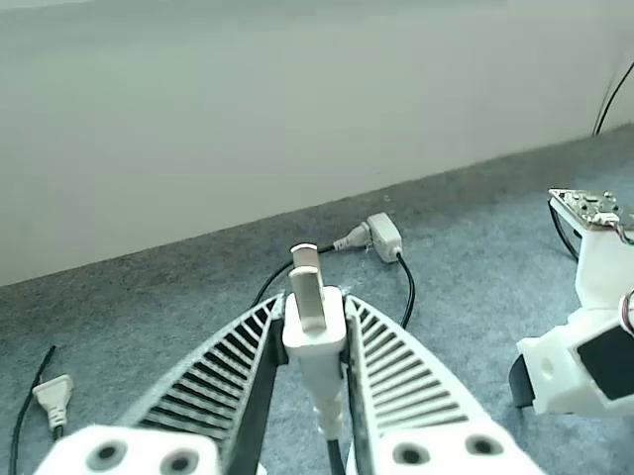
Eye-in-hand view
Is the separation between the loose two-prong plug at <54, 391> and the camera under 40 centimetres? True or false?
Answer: true
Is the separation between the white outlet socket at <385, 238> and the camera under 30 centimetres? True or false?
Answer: false
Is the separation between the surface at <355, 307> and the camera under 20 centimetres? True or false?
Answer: true
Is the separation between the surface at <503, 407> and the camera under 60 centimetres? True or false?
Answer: true
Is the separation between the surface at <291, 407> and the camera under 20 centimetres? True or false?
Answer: false
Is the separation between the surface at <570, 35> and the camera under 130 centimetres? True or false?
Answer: true
